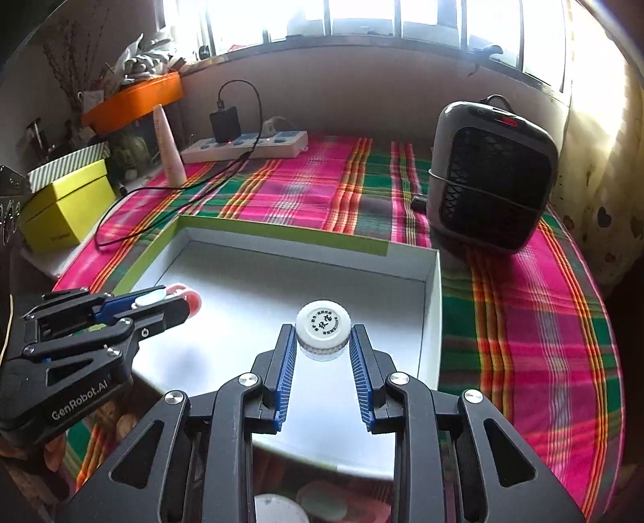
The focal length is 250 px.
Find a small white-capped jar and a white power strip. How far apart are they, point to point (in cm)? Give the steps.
Small white-capped jar: pixel (323, 326), depth ≈ 11.5 cm
White power strip: pixel (246, 147), depth ≈ 37.3 cm
Offset across the image ≈ 26.8 cm
Depth offset = 37.3 − 11.5 = 25.8 cm
Distance = √(offset across the image² + depth offset²) = √(26.8² + 25.8²) = 37.2 cm
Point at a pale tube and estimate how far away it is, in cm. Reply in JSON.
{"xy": [169, 149], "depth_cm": 30.1}
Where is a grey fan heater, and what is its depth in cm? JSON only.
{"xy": [491, 177], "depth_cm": 15.5}
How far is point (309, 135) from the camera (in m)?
0.454
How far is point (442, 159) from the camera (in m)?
0.174
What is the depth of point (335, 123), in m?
0.459
